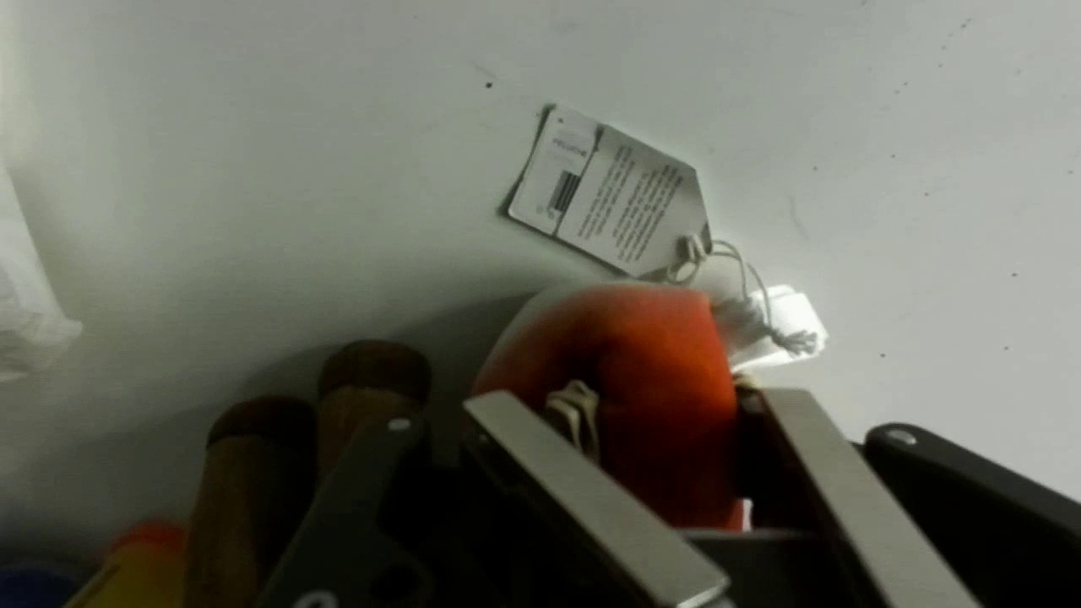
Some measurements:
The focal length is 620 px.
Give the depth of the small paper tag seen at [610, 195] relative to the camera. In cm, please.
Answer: 17.5
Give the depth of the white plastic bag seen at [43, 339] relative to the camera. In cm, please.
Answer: 22.0
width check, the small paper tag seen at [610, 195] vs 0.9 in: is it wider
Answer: Yes.
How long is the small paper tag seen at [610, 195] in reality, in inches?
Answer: 1.9
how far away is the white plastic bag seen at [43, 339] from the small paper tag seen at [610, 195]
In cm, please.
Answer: 20.6
